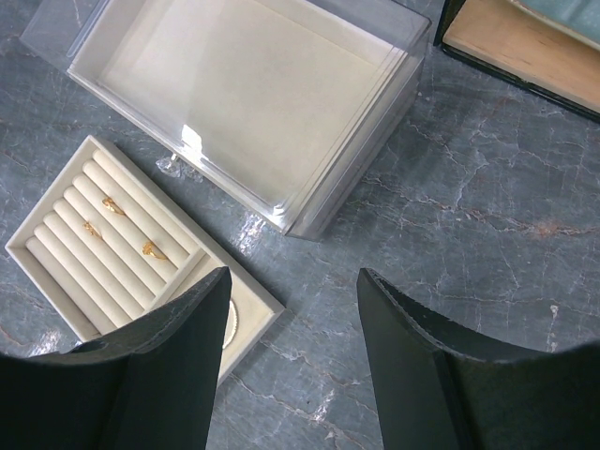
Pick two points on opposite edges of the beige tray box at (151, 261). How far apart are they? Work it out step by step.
True size ≈ 13.7 cm
Edges: (79, 338), (191, 220)
Apparent size = sqrt((191 - 79)^2 + (338 - 220)^2) = 163 px
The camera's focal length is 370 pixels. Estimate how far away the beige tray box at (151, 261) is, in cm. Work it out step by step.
Depth = focal length * true size / apparent size = 370 * 13.7 / 163 = 31.1 cm
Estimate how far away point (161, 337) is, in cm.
8.1
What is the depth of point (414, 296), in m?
0.275
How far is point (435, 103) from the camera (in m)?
0.283
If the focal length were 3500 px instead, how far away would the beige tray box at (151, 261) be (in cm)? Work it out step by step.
Depth = focal length * true size / apparent size = 3500 * 13.7 / 163 = 294.2 cm
